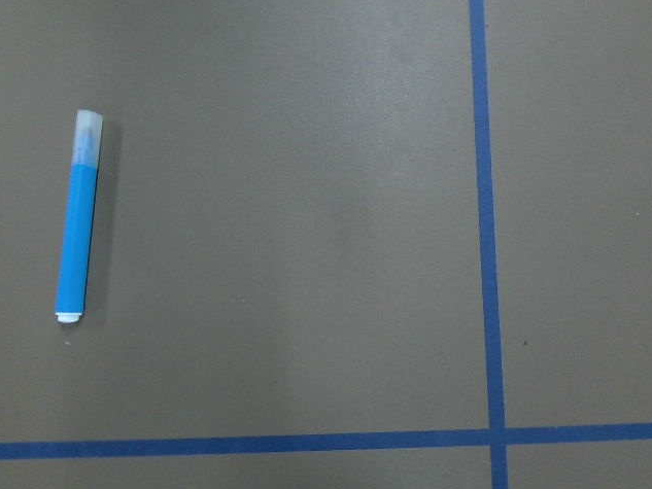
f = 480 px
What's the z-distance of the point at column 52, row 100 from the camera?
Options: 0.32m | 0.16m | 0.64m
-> 0.32m
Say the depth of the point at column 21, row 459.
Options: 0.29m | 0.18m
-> 0.29m
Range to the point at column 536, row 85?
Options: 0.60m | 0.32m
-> 0.32m
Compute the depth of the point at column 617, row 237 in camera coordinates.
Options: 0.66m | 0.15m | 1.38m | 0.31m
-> 0.31m
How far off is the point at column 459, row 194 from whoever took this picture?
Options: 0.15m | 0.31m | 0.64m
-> 0.31m
